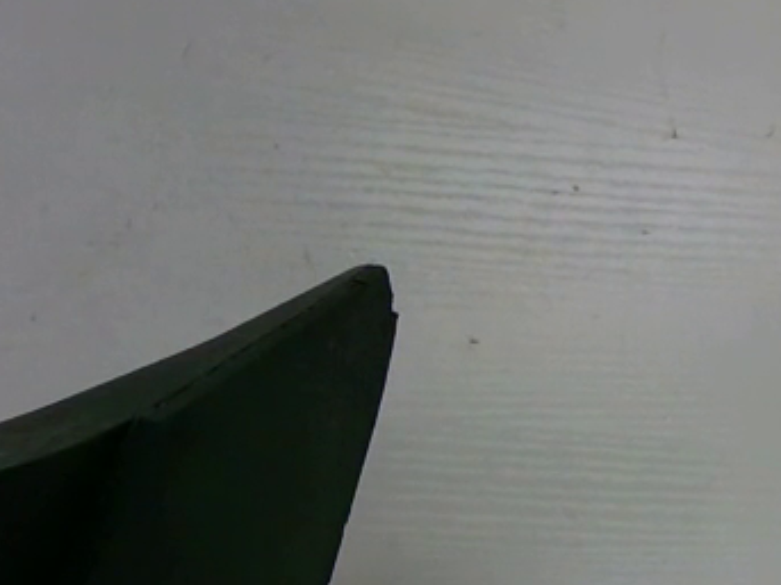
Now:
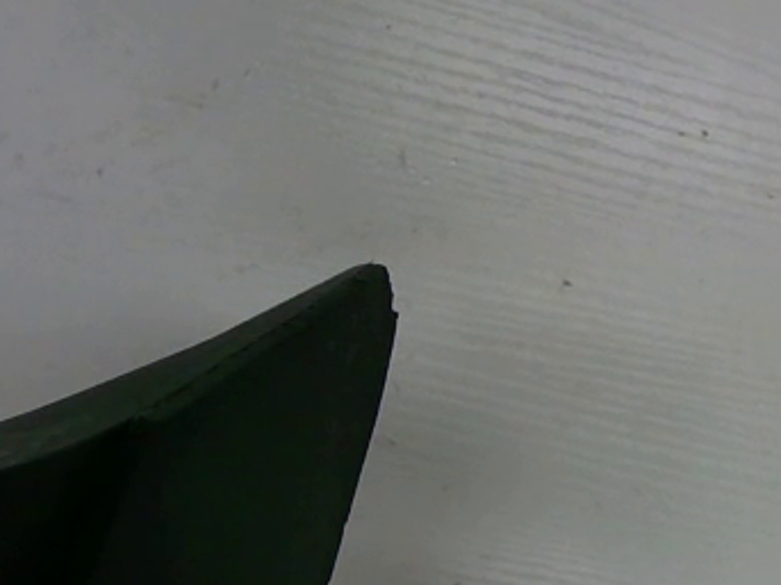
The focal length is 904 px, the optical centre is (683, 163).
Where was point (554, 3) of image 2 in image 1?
[422, 100]
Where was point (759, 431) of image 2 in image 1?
[672, 442]
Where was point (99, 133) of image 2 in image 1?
[28, 284]
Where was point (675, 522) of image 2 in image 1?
[609, 538]
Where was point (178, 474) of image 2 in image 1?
on the gripper
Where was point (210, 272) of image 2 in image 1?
hidden
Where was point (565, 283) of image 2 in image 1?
[472, 341]
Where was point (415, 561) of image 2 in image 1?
out of view
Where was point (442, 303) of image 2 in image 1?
hidden
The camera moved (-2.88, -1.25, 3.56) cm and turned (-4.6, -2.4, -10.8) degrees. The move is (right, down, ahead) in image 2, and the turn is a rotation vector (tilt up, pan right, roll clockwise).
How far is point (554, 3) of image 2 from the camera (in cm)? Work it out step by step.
In image 1: (422, 100)
Lens distortion: small
With the camera's turn undone = (422, 100) rotated by (4.6, 2.4, 10.8) degrees = (483, -16)
Disparity in x = 483 - 554 = -71 px
Pixels from centre = 483 - 683 = -200 px
Depth = (focal length * move right - pixels from centre * move ahead) / disparity = (904 * (-2.88) - (-200) * 3.56) / (-71) = (-2603.52 - (-712)) / (-71) = -1891.52 / (-71) = 26.6 cm
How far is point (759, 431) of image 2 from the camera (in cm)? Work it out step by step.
In image 1: (672, 442)
Lens distortion: small
With the camera's turn undone = (672, 442) rotated by (4.6, 2.4, 10.8) degrees = (665, 361)
Disparity in x = 665 - 759 = -94 px
Pixels from centre = 665 - 683 = -18 px
Depth = (focal length * move right - pixels from centre * move ahead) / disparity = (904 * (-2.88) - (-18) * 3.56) / (-94) = (-2603.52 - (-64.08)) / (-94) = -2539.44 / (-94) = 27.0 cm
